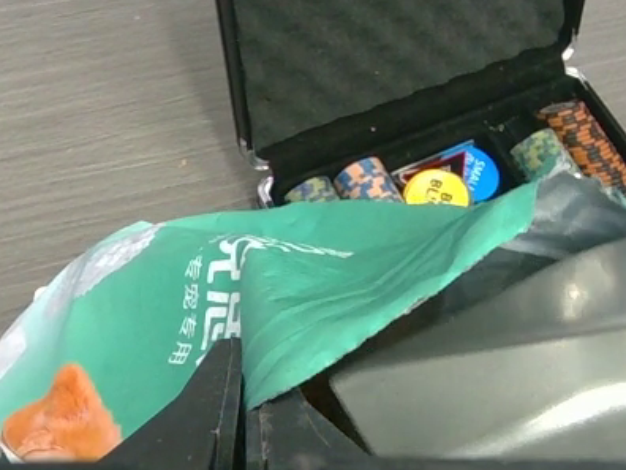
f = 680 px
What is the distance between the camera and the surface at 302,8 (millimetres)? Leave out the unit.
461
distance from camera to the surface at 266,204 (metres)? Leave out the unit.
0.495
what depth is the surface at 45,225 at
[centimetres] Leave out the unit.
49.6
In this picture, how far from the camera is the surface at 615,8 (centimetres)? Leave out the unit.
68.9
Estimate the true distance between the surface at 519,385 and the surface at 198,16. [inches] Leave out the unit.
20.3
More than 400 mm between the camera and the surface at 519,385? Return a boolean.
False
